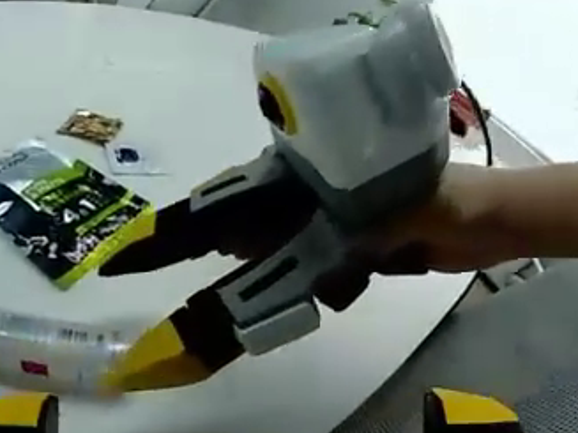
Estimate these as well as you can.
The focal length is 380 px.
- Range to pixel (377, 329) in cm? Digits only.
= 31.9
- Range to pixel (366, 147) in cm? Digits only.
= 12.8
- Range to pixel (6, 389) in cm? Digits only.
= 14.2
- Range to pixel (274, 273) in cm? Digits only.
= 14.9
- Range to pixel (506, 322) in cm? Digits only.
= 32.0
